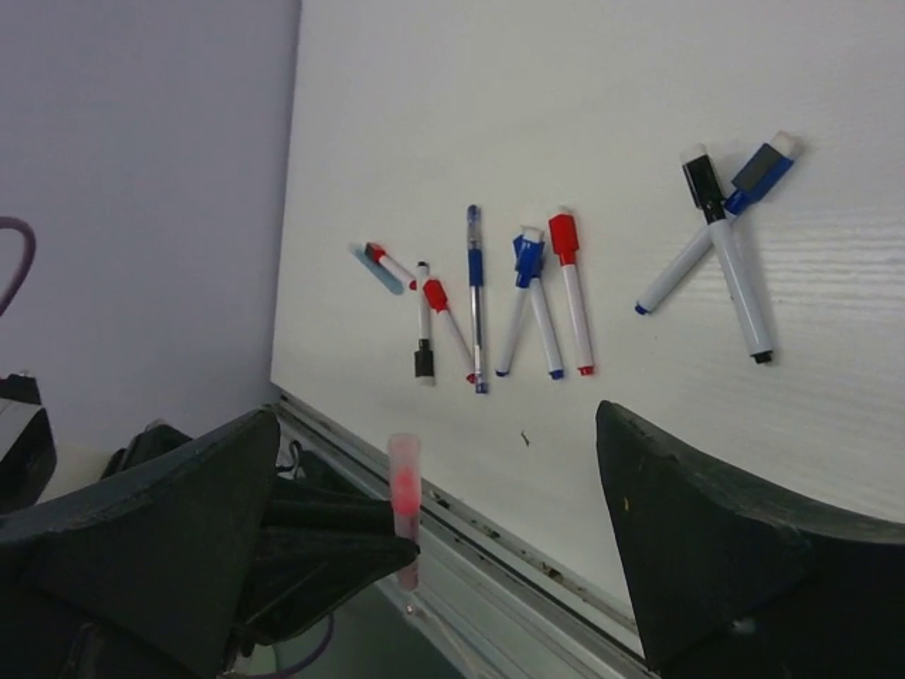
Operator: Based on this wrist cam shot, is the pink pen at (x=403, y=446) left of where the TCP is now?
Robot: yes
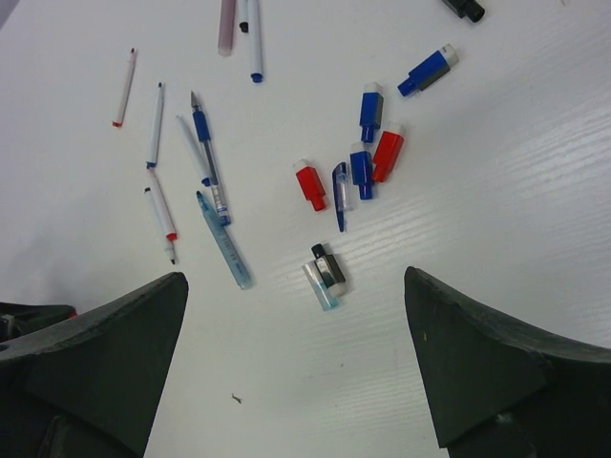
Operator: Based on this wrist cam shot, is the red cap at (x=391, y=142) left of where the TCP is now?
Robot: no
